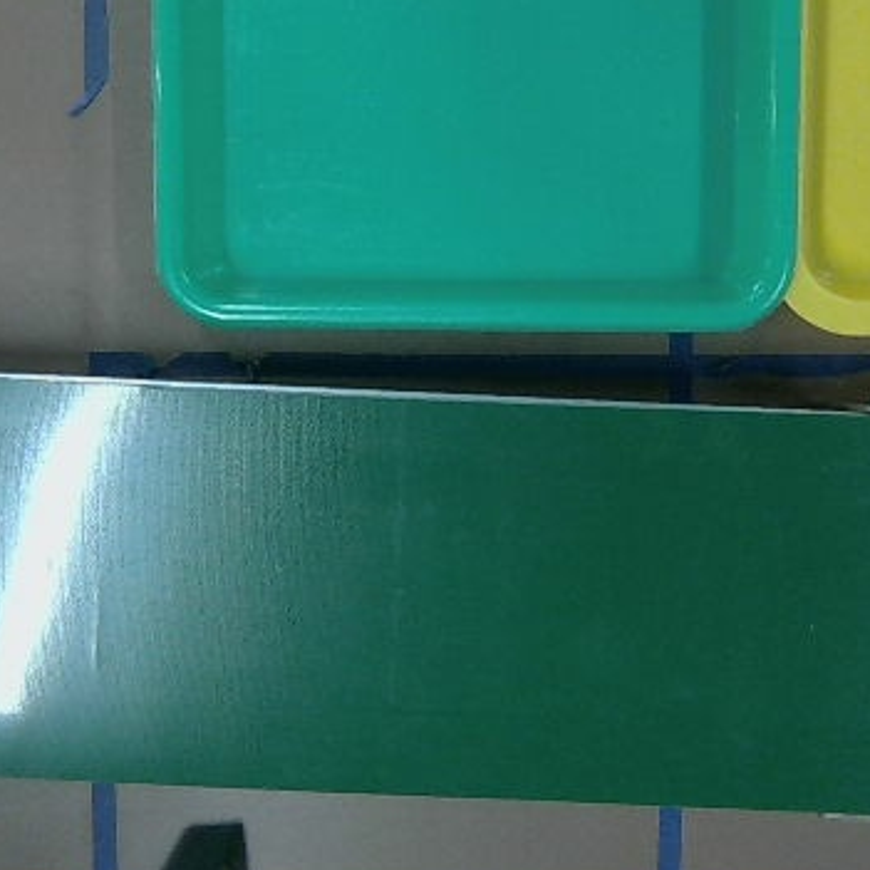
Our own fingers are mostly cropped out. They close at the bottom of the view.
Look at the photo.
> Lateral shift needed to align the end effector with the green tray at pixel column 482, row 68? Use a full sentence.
Measured sideways from the fingers, the position of the green tray at pixel column 482, row 68 is 0.023 m to the left.
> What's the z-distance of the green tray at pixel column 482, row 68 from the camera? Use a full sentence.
Seen from the camera, the green tray at pixel column 482, row 68 lies at a depth of 0.470 m.
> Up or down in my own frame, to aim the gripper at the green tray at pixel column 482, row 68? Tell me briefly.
Shift up.
